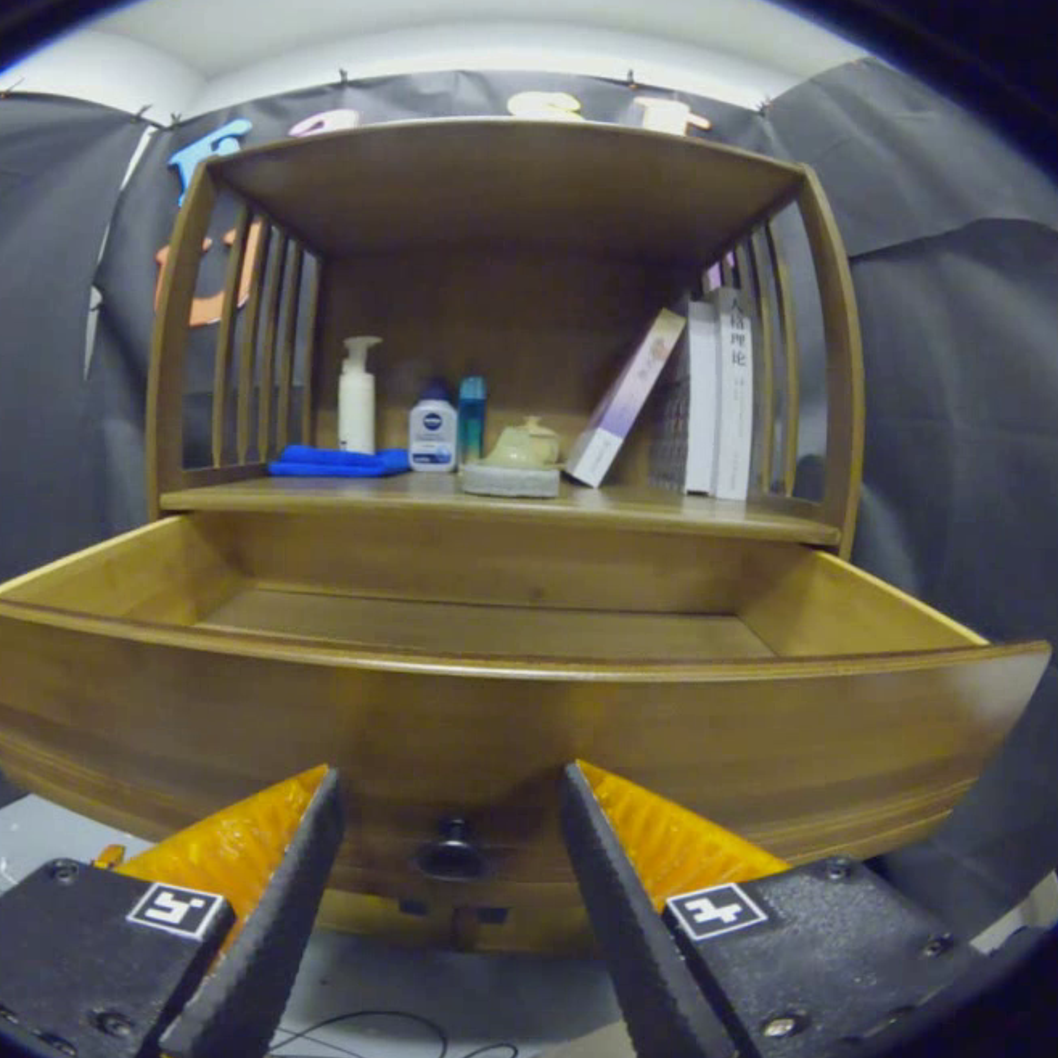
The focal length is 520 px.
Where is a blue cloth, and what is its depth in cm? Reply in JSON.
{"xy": [335, 463], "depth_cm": 55.4}
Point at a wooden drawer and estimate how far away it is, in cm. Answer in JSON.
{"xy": [470, 721], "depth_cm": 13.1}
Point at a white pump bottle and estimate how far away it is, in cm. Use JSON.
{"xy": [359, 396], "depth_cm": 60.1}
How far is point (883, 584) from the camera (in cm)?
23.5
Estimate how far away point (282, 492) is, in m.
0.405
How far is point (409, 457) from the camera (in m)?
0.650
